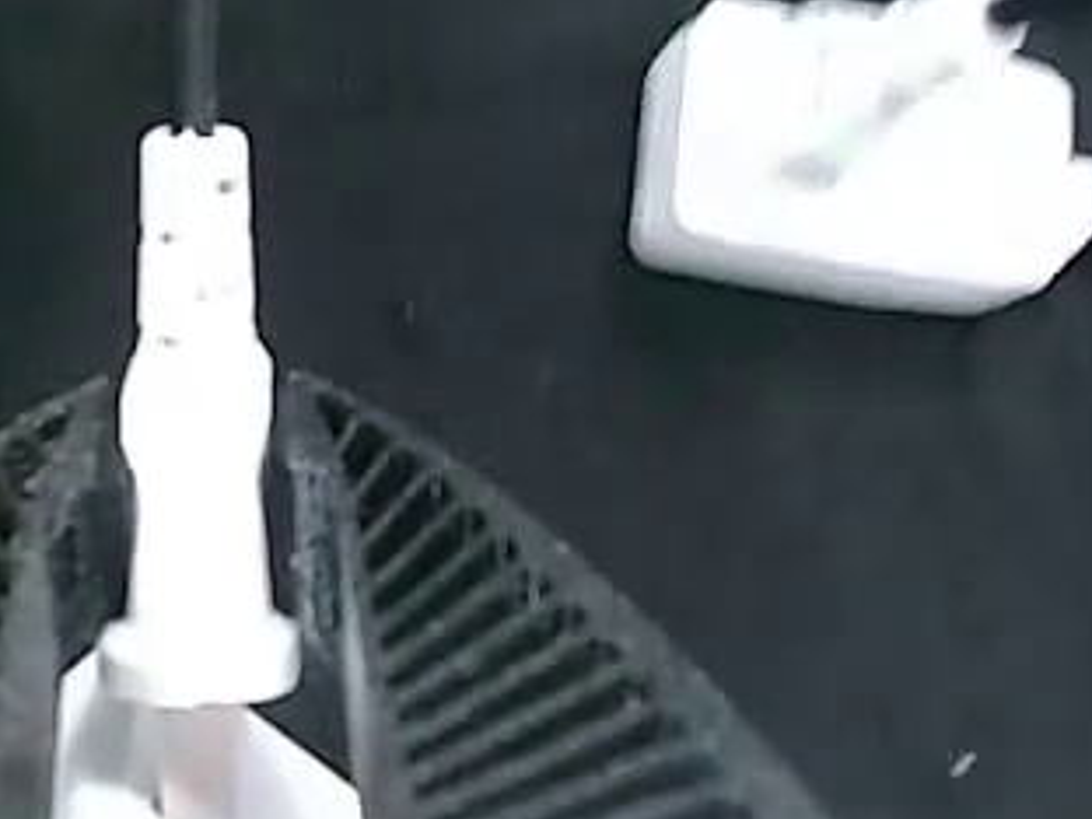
the white two-prong plug at (866,155) observed depth (millimetres)	180
breadth of the white two-prong plug at (866,155) (millimetres)	52
